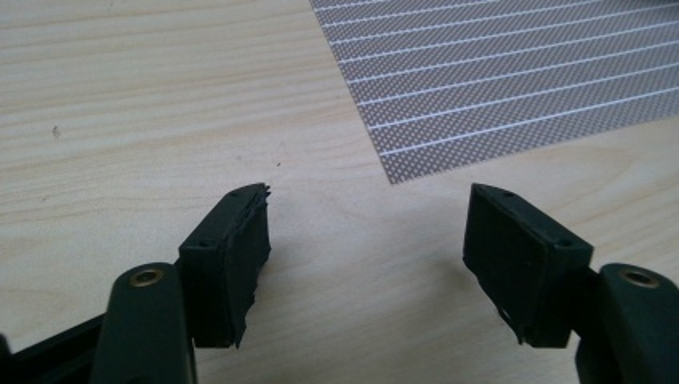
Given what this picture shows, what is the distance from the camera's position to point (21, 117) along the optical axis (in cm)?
13.2

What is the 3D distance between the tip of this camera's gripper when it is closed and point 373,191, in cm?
1.2

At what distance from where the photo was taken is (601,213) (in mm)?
120

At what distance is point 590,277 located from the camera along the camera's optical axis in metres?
0.07

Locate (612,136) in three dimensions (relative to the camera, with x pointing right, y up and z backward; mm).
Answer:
(109, 22, -137)

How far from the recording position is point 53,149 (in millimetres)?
126

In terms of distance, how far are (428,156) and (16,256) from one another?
0.455 ft

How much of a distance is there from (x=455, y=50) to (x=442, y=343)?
0.412 ft

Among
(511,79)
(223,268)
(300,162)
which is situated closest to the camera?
(223,268)

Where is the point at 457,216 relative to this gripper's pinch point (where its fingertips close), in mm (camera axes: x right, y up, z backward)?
(30, -1, -5)

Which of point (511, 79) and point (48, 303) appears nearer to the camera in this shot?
point (48, 303)

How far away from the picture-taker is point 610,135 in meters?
0.14

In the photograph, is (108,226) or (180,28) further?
(180,28)

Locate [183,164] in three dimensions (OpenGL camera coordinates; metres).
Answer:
(-0.056, 0.010, -0.125)

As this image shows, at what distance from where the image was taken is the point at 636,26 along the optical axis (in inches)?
6.73

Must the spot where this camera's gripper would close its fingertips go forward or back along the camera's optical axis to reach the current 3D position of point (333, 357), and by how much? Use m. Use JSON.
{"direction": "back", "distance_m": 0.017}

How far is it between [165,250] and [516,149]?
12.9 centimetres

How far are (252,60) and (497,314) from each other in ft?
0.45

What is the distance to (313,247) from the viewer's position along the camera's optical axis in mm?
111

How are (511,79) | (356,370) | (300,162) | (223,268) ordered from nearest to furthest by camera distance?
(223,268) < (356,370) < (300,162) < (511,79)

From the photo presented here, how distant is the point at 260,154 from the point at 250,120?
17mm

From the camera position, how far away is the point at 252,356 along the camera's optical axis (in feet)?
0.31

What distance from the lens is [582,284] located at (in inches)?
2.56

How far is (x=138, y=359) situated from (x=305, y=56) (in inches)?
5.31

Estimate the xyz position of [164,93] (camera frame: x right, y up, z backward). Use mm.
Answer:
(-71, 40, -141)

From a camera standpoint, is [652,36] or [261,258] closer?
[261,258]

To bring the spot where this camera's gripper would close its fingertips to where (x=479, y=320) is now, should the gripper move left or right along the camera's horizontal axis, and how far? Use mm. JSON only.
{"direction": "right", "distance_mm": 32}
